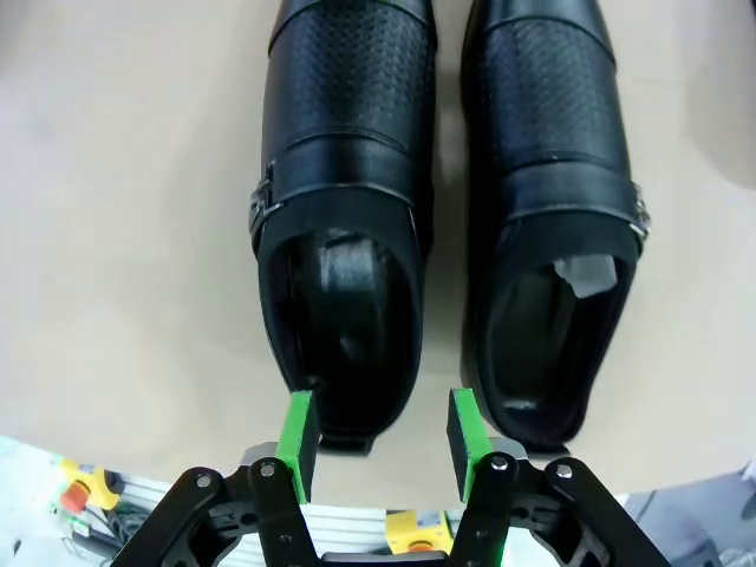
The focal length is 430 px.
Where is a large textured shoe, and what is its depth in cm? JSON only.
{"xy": [343, 217], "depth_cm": 14.7}
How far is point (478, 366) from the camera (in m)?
0.182
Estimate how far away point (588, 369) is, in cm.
18.9
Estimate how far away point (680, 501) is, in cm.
156.9
